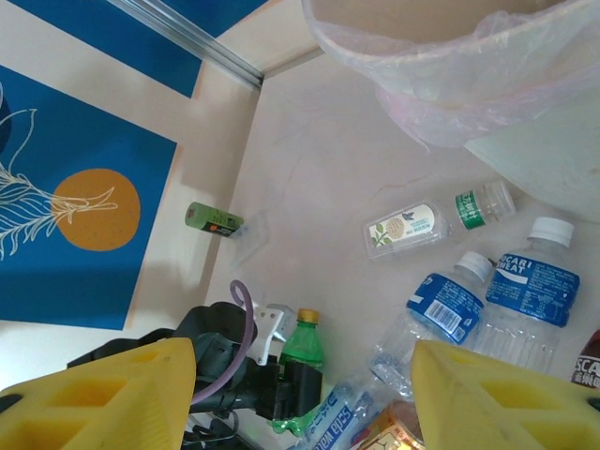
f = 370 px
If a spotlight sweeping sideways lit the green bottle @ (303,347) first and then the blue label @ (534,288), which way was it moving, right or left?
Answer:
Right
Is it untrue that the blue label @ (534,288) is not right of the green bottle @ (303,347)?
Answer:
Yes
If the white round cap @ (550,229) were reflected across the gripper in the camera view, which side of the gripper would it end up on, right or left?
Answer:
Left
